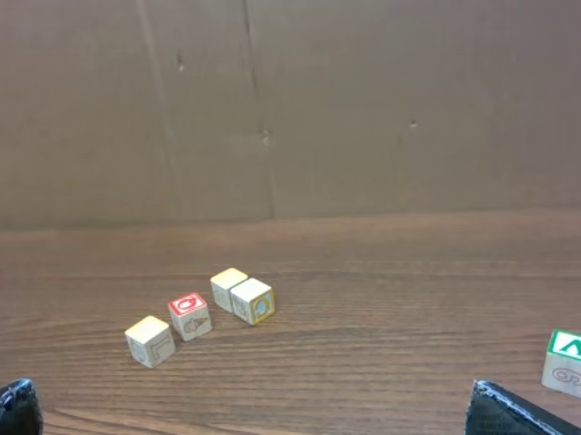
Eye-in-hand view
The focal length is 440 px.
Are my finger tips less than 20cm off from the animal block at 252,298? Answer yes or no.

no

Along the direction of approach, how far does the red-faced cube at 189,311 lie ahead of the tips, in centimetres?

around 27.8cm

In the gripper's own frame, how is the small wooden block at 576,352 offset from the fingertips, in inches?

right by 8.6in; down by 4.7in; forward by 6.6in

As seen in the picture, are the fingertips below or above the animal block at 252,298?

below

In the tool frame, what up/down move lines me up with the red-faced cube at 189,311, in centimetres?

down by 16.0cm

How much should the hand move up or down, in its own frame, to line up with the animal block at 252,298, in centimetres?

down by 15.1cm

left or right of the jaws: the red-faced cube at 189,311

left

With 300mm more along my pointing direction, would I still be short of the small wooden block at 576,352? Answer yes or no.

no

